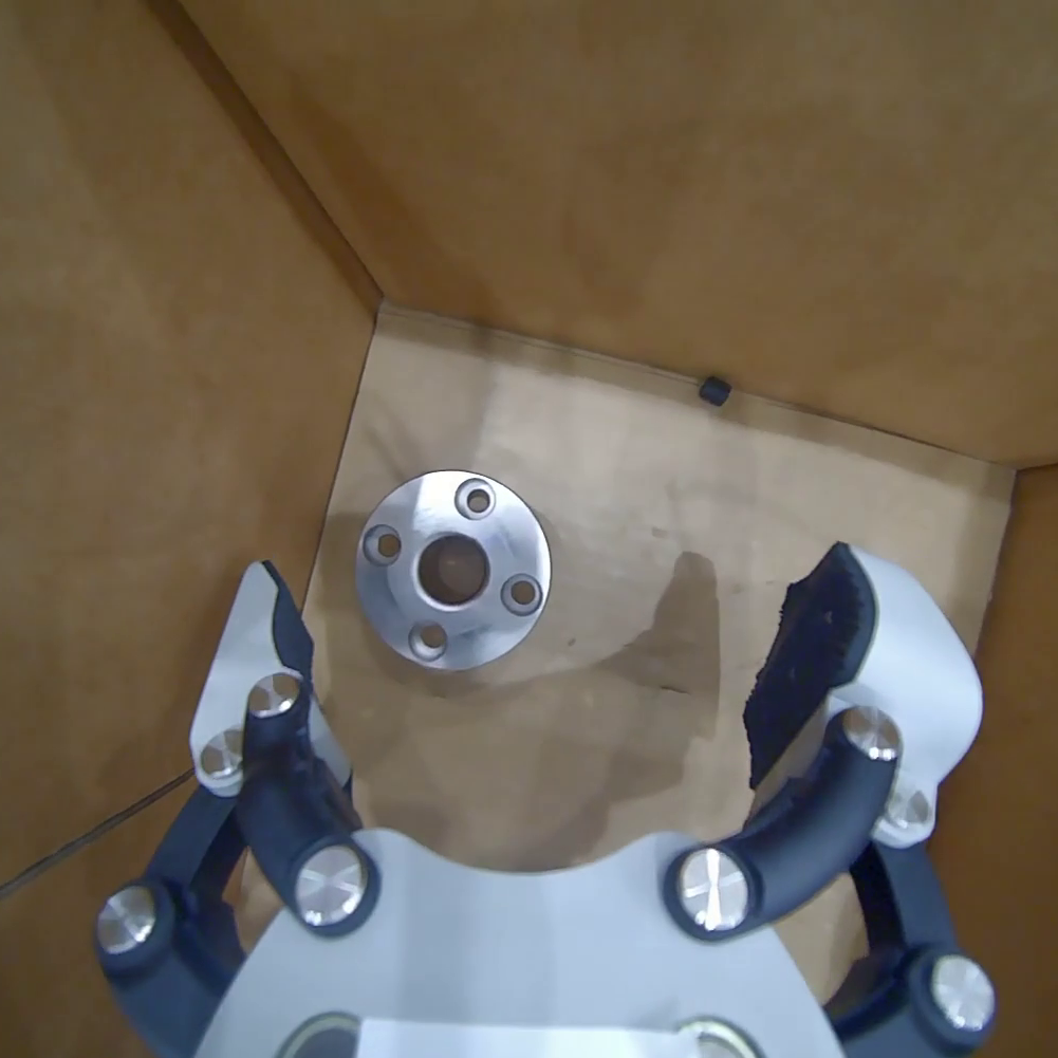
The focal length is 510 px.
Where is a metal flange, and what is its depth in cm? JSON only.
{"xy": [496, 527], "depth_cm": 15.6}
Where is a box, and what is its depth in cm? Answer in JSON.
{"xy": [727, 210], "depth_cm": 8.7}
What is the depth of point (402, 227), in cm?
11.9
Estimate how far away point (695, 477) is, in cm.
16.0
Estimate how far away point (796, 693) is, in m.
0.088
